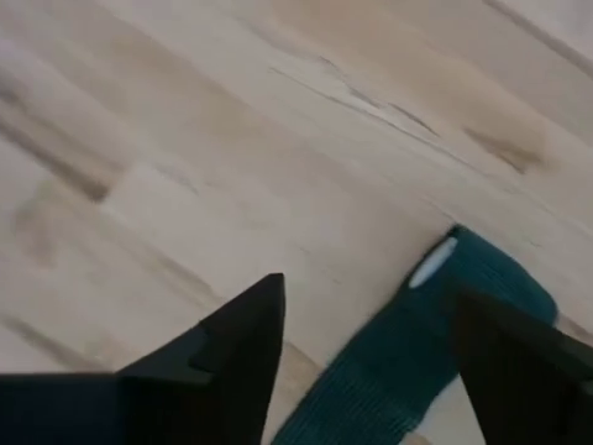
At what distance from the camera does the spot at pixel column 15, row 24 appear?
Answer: 22.8 cm.
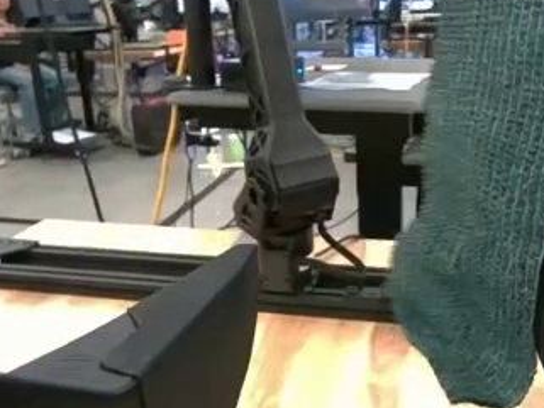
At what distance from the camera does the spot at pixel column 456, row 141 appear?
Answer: 10.2 cm.
